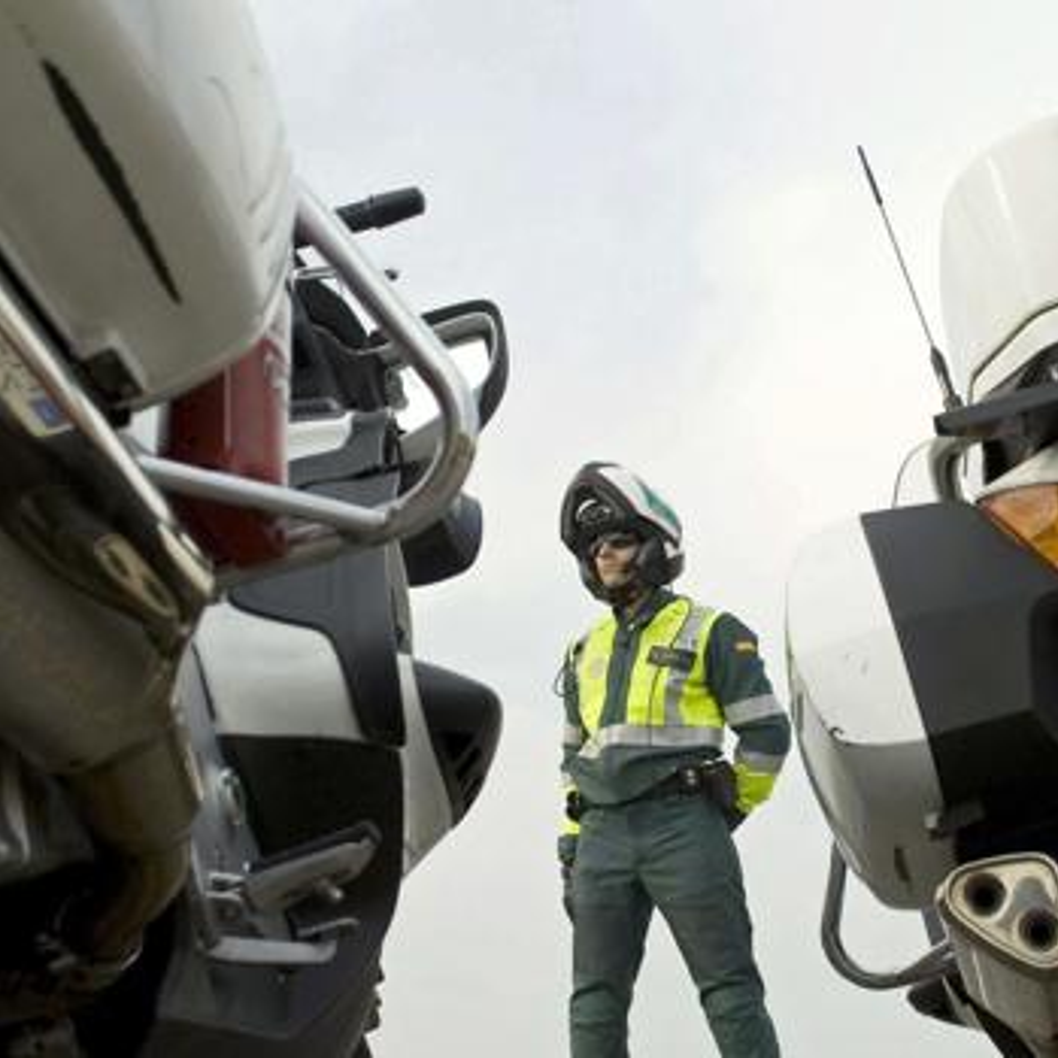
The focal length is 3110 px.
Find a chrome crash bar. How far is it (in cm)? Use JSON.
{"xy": [325, 510], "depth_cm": 240.9}
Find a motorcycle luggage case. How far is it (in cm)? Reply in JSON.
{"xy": [938, 692], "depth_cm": 322.9}
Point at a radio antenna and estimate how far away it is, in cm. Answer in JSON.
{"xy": [910, 289], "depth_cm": 391.7}
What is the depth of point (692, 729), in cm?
574.7
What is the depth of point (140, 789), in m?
2.388
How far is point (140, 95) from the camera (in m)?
2.122
